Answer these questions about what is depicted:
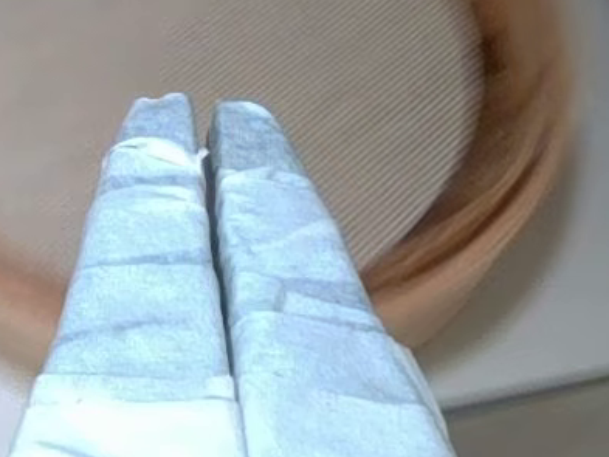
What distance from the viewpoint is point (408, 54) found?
0.390 m

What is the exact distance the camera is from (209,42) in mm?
379

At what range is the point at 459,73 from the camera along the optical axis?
0.390 meters

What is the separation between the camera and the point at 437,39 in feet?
1.299

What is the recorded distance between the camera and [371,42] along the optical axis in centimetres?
39.1

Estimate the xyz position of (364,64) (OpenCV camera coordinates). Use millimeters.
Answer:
(21, -62, 386)

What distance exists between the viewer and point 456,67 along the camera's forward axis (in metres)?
0.392

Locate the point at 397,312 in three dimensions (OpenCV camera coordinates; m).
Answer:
(0.028, 0.026, 0.330)

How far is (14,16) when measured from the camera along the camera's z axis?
14.40 inches

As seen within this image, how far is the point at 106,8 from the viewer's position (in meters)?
0.376

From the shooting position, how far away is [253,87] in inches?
14.75

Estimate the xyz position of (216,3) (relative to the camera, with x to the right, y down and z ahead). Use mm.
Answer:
(-34, -87, 387)
